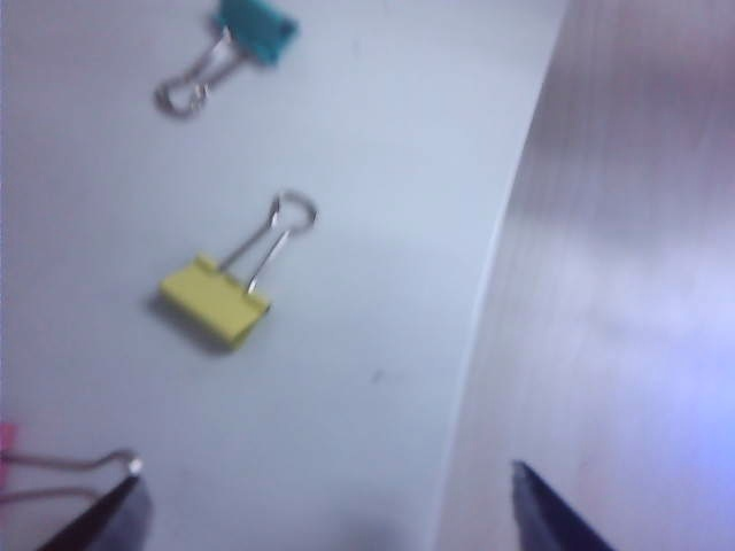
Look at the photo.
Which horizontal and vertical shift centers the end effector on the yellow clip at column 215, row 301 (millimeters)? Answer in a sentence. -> In the wrist camera view, aligning the jaws with the yellow clip at column 215, row 301 takes a move of 34 millimeters to the left and 6 millimeters up.
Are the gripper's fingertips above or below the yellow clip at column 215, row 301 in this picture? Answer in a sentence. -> In the picture, the gripper's fingertips are below the yellow clip at column 215, row 301.
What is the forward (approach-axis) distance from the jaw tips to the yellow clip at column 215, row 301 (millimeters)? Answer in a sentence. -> In the pointing direction, the distance still to close between the jaws and the yellow clip at column 215, row 301 is 53 millimeters.
